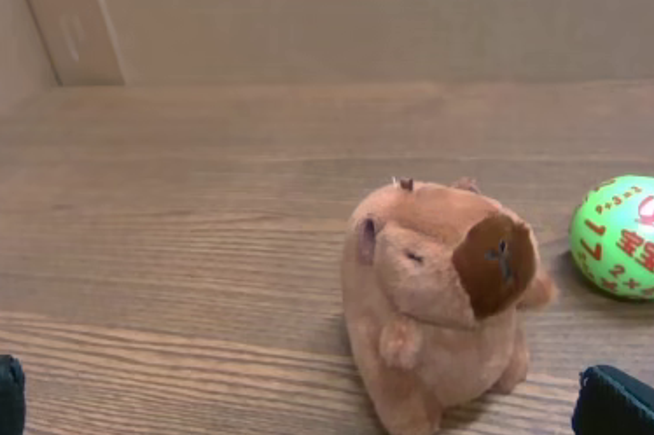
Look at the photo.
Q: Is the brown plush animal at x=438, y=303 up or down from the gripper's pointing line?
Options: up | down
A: down
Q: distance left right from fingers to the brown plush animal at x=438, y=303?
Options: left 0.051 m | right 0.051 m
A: right 0.051 m
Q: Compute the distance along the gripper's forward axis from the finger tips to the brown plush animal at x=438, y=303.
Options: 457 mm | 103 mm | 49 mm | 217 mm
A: 103 mm
